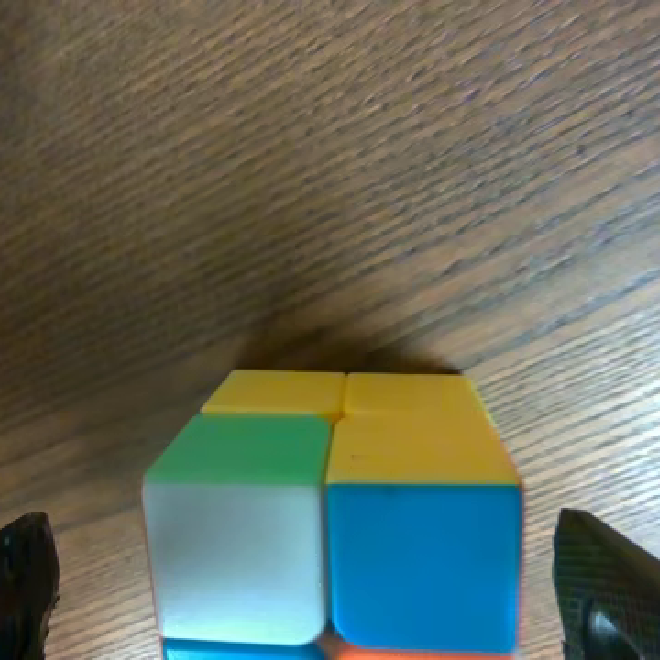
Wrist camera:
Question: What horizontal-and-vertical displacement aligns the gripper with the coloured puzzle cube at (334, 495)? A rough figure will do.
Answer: Right: 0.01 m and up: 0.02 m

